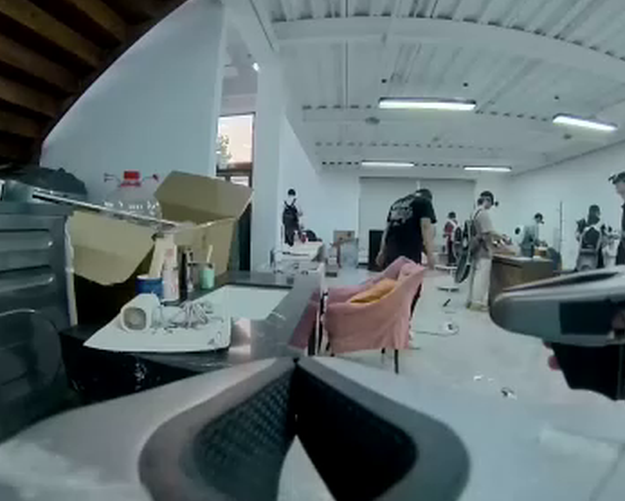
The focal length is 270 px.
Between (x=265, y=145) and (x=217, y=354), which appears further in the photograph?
(x=265, y=145)

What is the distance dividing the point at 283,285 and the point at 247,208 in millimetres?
1348

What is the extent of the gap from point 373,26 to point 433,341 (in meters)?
2.978

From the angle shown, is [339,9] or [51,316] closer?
[51,316]

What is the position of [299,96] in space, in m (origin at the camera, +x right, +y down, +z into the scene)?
(-0.136, -1.980, 3.167)

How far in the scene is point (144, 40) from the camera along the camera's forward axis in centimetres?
142.2

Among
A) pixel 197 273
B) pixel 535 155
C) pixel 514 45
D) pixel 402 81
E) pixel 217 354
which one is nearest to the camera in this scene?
pixel 217 354

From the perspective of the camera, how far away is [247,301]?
907 millimetres

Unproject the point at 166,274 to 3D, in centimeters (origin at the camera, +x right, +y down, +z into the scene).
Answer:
(-44.9, 8.3, 77.6)

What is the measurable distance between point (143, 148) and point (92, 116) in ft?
2.028

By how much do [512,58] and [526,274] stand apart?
2296mm

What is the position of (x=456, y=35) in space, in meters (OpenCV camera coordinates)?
(1.226, -1.709, 1.707)

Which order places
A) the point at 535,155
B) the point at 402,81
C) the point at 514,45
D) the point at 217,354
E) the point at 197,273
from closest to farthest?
the point at 217,354
the point at 197,273
the point at 514,45
the point at 402,81
the point at 535,155

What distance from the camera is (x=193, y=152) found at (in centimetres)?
148.5

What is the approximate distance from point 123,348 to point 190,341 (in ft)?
0.427

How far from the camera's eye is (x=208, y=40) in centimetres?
140.0

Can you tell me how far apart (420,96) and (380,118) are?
65.7cm

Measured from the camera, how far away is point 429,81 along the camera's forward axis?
2689 mm

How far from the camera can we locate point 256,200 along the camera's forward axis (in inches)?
89.76

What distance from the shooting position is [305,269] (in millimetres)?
2088

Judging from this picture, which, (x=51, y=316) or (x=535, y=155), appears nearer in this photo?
(x=51, y=316)

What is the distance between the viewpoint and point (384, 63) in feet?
7.940

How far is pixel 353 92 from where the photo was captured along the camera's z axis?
3.049m
